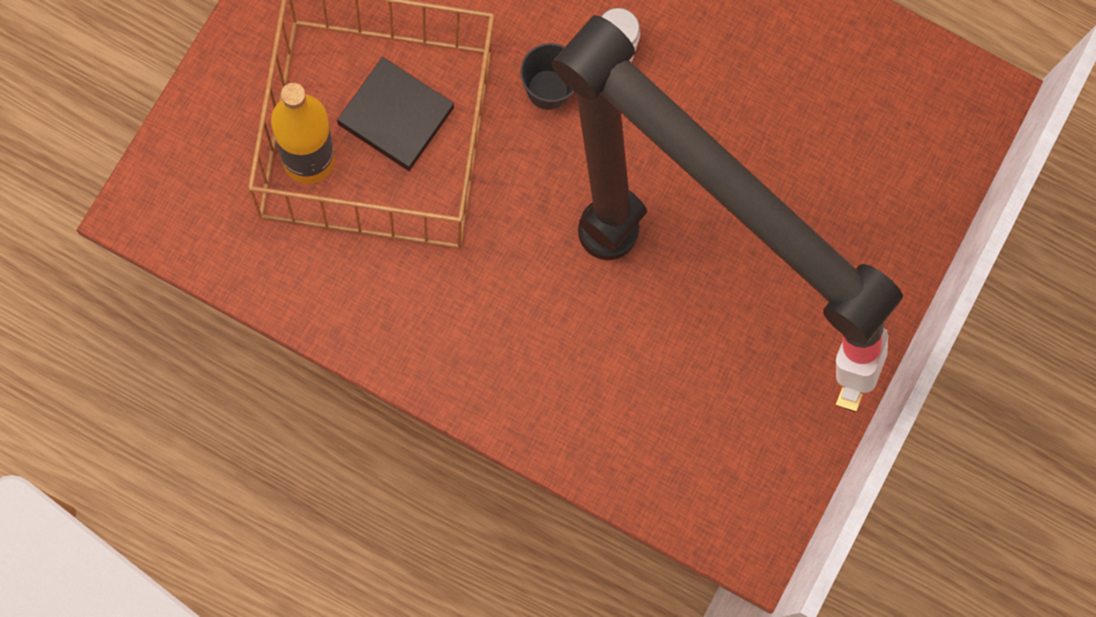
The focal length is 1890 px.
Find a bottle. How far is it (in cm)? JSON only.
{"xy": [303, 135], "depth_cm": 252.8}
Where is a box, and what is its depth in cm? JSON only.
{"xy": [395, 113], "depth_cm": 272.9}
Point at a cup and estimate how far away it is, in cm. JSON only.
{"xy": [544, 77], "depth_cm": 277.7}
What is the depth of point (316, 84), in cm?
275.9
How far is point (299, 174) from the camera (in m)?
2.685
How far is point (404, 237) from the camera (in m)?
2.712
